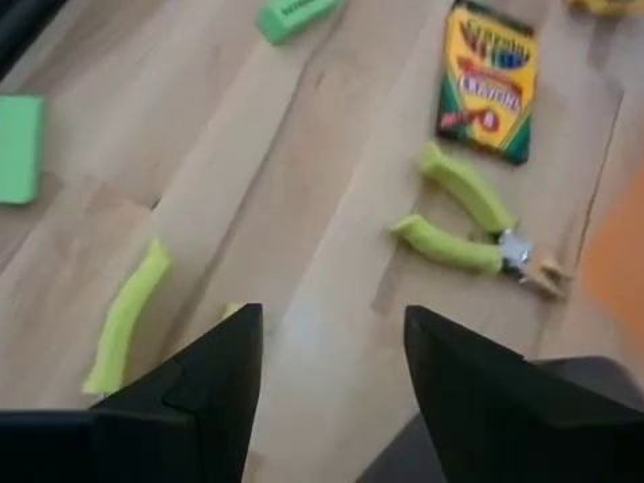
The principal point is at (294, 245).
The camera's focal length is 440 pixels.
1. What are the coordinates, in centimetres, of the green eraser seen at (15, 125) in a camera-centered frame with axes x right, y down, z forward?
[-13.3, -5.7, 20.5]
